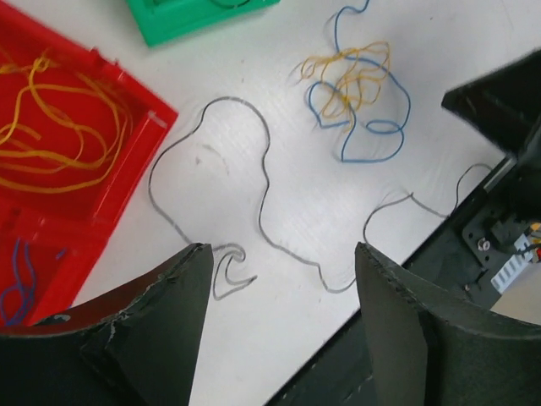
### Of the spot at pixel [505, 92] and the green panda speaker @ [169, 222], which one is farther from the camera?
I can't answer that: there isn't a green panda speaker in the photo.

